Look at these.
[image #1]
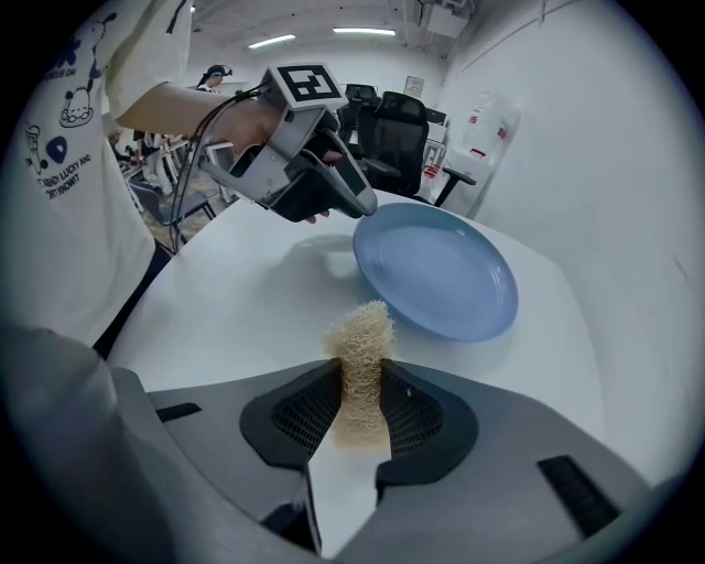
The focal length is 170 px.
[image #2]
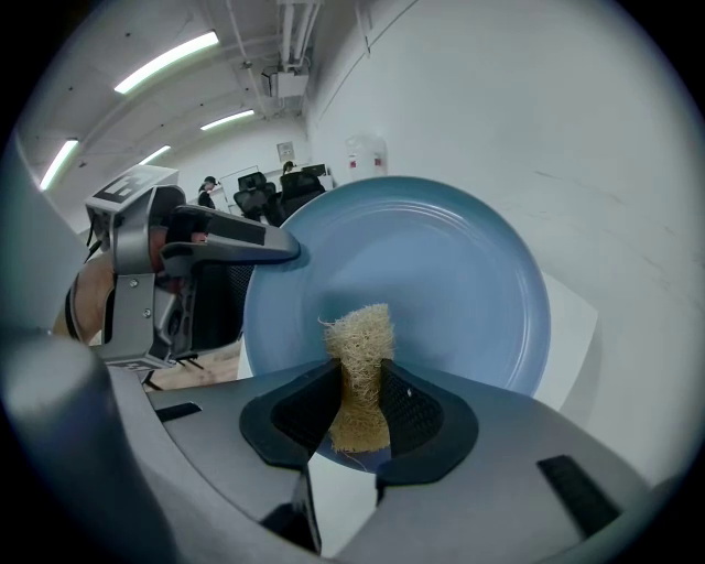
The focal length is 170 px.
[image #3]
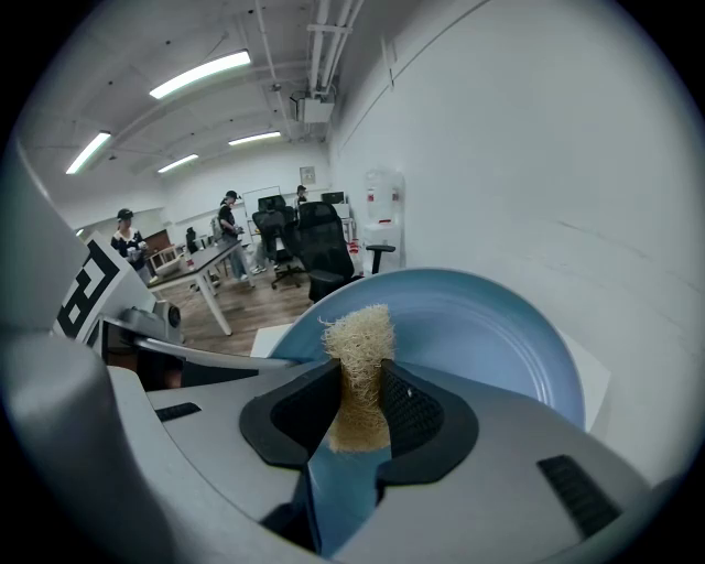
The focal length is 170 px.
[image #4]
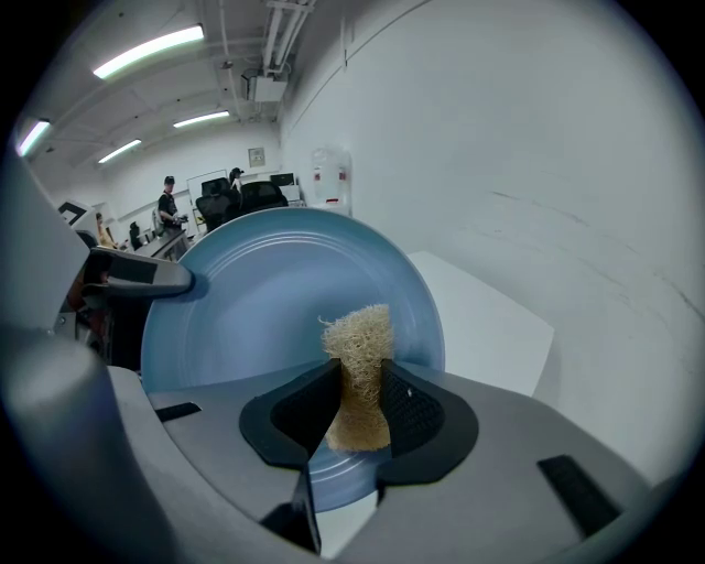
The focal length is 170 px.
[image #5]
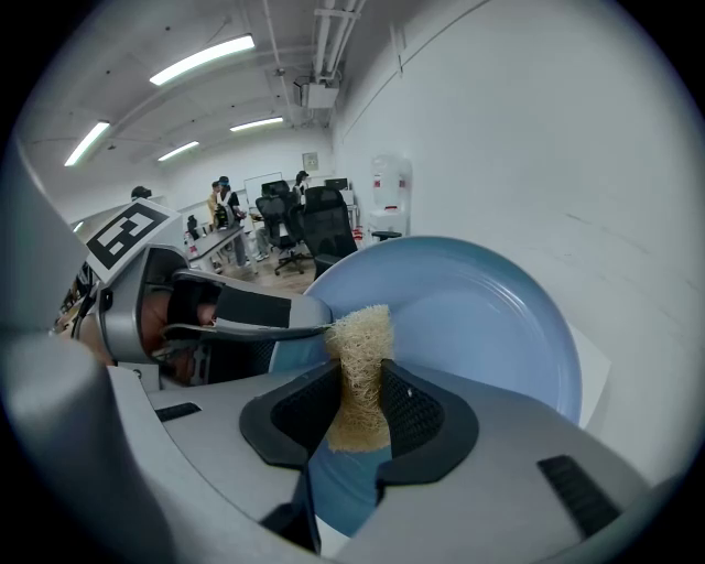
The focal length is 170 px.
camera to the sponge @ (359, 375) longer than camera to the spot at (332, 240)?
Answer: No.
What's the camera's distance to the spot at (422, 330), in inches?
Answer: 5.6 inches.
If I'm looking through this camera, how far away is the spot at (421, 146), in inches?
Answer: 37.2 inches.
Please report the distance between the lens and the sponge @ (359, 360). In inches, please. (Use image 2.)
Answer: 4.0 inches.
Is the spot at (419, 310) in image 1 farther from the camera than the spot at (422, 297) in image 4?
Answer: Yes.
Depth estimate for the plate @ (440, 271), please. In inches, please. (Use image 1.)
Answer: 9.1 inches.
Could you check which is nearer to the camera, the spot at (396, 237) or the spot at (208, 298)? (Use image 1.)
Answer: The spot at (208, 298).
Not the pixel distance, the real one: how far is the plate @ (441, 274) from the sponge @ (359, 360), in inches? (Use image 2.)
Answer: 4.0 inches.
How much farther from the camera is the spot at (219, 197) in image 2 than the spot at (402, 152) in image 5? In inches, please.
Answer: 97.8 inches.
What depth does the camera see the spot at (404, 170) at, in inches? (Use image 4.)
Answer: 30.0 inches.
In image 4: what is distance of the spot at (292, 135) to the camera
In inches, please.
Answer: 94.3 inches.
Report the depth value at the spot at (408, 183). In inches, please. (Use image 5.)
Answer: 47.7 inches.
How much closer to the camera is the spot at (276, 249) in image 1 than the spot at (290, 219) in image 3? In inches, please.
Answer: 65.2 inches.
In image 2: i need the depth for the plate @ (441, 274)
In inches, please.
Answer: 5.6 inches.
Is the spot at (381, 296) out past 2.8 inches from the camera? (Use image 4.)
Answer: Yes.
